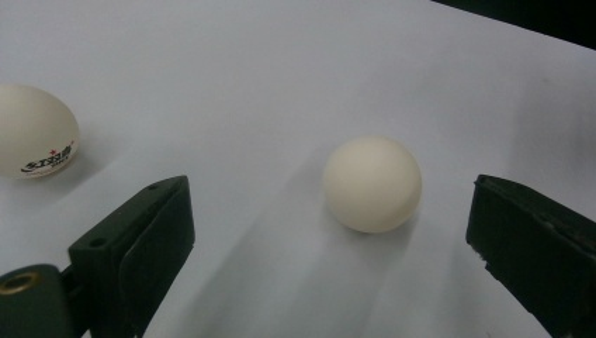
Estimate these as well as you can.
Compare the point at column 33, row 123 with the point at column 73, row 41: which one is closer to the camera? The point at column 33, row 123
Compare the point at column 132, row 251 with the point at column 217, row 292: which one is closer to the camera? The point at column 132, row 251
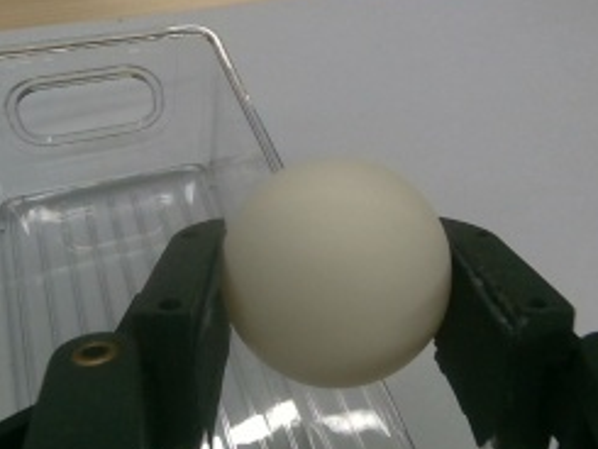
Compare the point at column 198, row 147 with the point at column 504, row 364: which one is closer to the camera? The point at column 504, row 364
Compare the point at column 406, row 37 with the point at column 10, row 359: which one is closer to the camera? The point at column 10, row 359
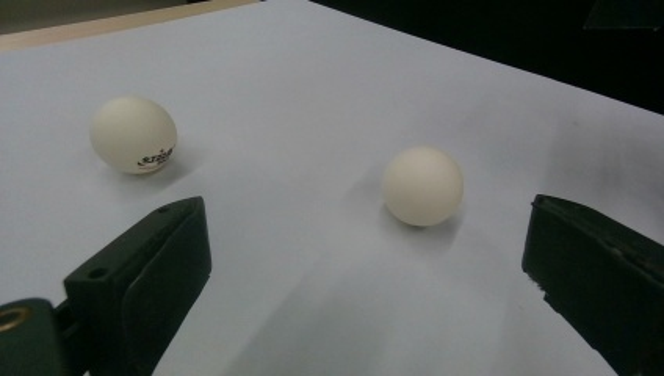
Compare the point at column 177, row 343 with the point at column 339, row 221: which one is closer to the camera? The point at column 177, row 343
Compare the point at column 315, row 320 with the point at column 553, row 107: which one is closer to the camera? The point at column 315, row 320
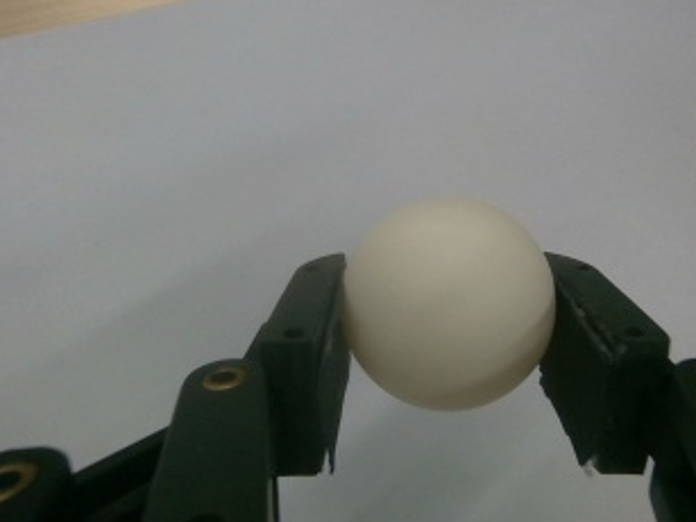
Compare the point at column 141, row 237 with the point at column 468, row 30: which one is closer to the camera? The point at column 141, row 237
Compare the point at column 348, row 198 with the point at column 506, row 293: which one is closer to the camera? The point at column 506, row 293
